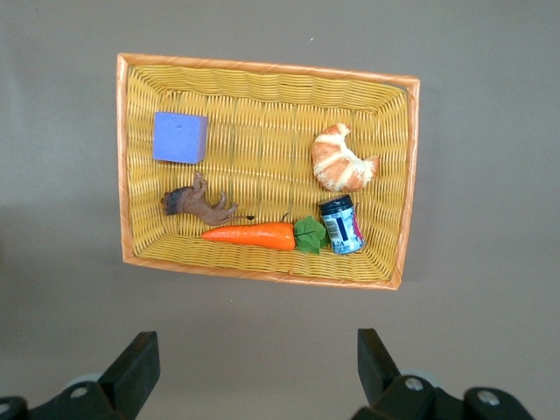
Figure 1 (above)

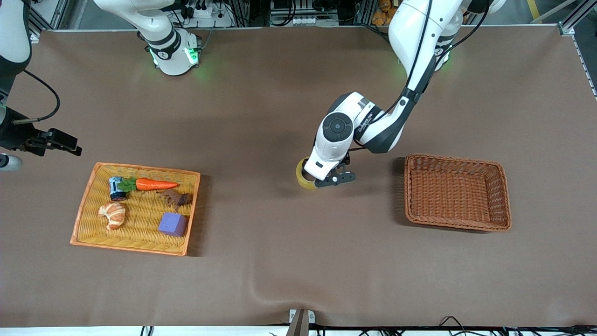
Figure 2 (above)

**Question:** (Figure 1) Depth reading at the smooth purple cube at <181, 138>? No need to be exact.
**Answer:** 45 cm

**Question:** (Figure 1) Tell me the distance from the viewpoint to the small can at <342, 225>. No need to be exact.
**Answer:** 48 cm

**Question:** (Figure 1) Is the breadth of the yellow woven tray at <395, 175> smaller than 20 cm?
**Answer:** No

